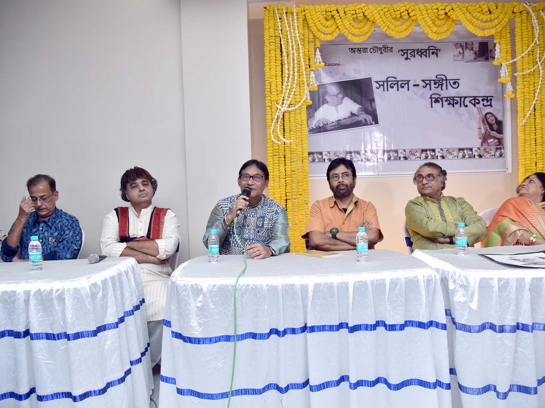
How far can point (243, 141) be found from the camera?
3.52 m

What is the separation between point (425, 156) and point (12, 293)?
12.3ft

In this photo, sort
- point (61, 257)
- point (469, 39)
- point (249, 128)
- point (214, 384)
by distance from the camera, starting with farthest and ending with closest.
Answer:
1. point (469, 39)
2. point (249, 128)
3. point (61, 257)
4. point (214, 384)

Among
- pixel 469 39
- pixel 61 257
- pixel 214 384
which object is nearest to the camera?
pixel 214 384

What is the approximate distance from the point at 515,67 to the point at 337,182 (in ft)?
7.81

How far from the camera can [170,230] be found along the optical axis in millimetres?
2941

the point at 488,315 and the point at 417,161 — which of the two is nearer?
the point at 488,315

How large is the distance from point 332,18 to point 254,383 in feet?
10.6

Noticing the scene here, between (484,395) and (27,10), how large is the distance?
180 inches

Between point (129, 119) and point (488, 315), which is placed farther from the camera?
point (129, 119)

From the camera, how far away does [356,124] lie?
417 centimetres

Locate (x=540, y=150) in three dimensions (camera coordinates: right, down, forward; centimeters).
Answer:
(251, -50, 378)

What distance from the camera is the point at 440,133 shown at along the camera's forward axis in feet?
13.7

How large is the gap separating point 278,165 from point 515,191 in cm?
262

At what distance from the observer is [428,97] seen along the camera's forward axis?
13.8 feet

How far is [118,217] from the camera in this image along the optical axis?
9.66ft

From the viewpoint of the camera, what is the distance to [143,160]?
3.73 metres

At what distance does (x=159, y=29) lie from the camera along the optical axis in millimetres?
3679

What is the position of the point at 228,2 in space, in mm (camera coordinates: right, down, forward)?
(-387, -1769, 3505)

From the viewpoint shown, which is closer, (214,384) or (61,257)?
(214,384)

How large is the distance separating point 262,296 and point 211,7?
2823mm

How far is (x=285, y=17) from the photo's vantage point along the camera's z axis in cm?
364

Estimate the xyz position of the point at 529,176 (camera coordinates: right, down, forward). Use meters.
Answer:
(2.17, -0.24, 3.42)
